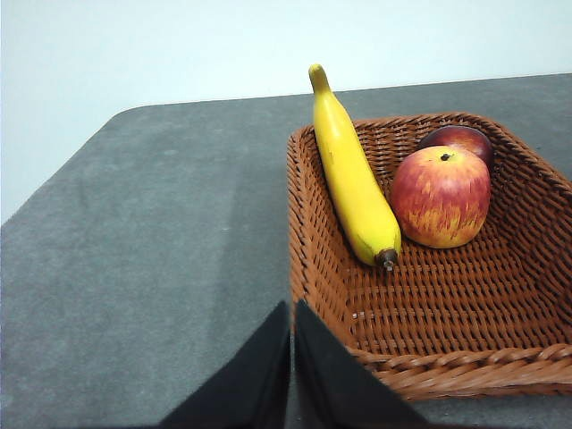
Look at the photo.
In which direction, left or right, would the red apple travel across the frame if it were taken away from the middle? right
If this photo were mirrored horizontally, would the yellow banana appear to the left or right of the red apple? right
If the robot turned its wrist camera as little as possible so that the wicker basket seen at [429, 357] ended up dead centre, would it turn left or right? right
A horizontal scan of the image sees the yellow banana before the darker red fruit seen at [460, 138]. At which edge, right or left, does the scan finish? right
